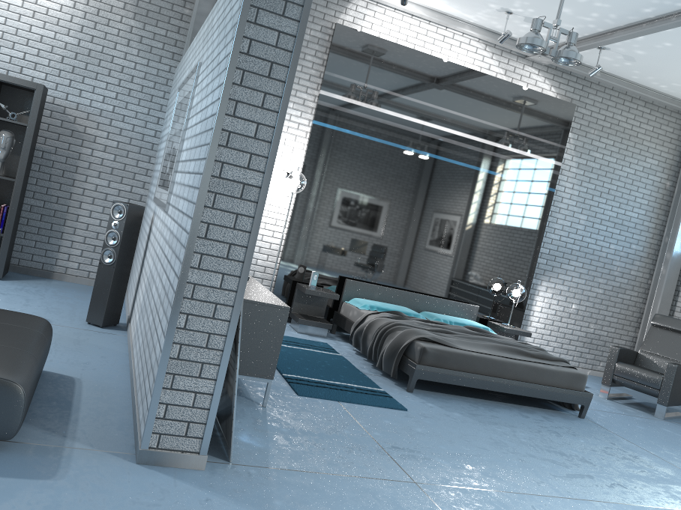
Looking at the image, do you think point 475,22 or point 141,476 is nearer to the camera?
point 141,476

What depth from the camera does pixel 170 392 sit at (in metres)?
3.09

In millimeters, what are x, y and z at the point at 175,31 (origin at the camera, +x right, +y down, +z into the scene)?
(-1789, -2417, 7134)

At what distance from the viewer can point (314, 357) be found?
6.22 meters

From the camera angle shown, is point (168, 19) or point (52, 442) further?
point (168, 19)

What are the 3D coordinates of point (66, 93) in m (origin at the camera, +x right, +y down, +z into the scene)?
(-2.86, -1.68, 6.87)

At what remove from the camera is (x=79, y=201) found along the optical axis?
705 cm

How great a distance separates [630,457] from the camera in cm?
538

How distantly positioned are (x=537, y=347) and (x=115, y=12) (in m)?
5.68

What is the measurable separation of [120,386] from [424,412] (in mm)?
2346

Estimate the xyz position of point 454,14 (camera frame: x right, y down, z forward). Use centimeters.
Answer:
(135, -285, 784)

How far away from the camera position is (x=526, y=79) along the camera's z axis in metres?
8.57

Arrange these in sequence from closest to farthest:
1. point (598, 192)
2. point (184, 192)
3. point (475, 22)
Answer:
point (184, 192) → point (475, 22) → point (598, 192)

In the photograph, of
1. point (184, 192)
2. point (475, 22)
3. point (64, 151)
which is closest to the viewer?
point (184, 192)

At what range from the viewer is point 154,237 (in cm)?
504

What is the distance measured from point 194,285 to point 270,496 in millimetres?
1031

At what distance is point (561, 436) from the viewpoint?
218 inches

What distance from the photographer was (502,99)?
834 centimetres

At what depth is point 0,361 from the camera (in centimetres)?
297

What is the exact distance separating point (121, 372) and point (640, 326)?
7.82 meters

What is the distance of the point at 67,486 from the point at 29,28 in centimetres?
553

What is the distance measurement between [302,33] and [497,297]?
20.4 ft
